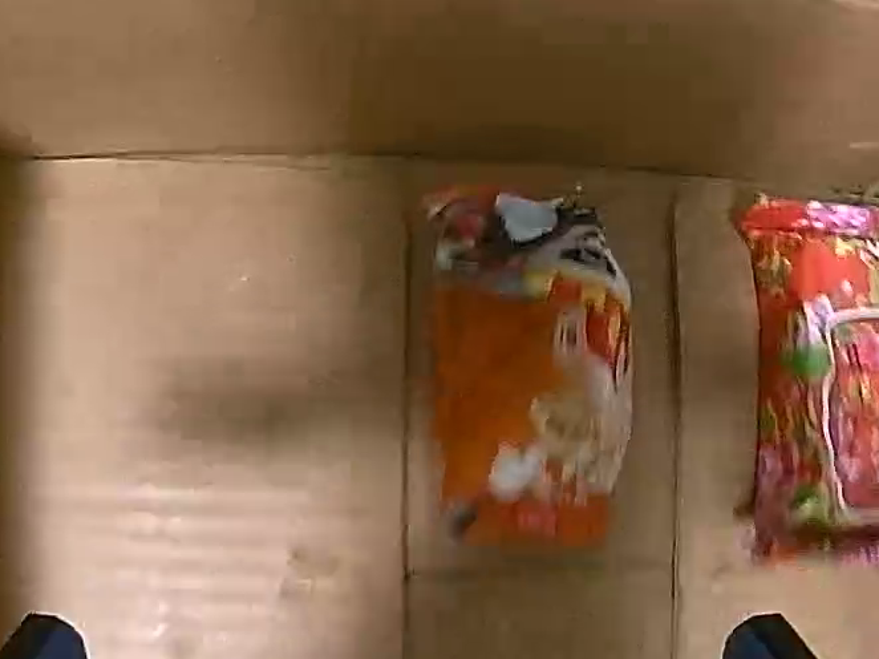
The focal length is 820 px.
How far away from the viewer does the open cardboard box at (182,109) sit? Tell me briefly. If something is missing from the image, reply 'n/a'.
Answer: The camera is 0.182 meters from the open cardboard box at (182,109).
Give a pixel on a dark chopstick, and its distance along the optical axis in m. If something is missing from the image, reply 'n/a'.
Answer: n/a
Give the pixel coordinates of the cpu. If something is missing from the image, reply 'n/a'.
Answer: n/a
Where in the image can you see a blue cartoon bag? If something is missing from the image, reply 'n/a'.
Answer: n/a
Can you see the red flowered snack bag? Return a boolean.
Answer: true
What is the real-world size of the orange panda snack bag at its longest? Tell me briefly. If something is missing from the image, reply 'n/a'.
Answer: Roughly 0.080 meters.
